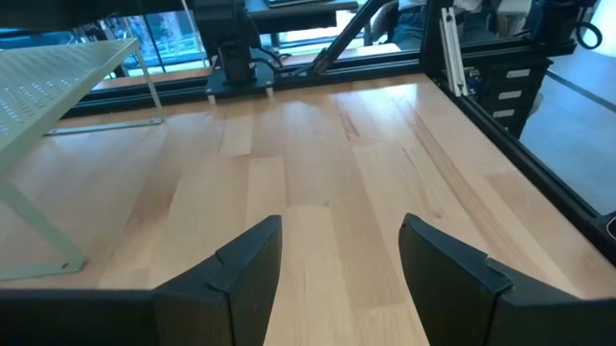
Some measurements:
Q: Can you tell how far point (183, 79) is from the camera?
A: 62.8 centimetres
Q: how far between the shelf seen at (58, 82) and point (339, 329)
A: 39.2 centimetres
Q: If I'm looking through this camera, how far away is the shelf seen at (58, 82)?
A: 34.4 centimetres
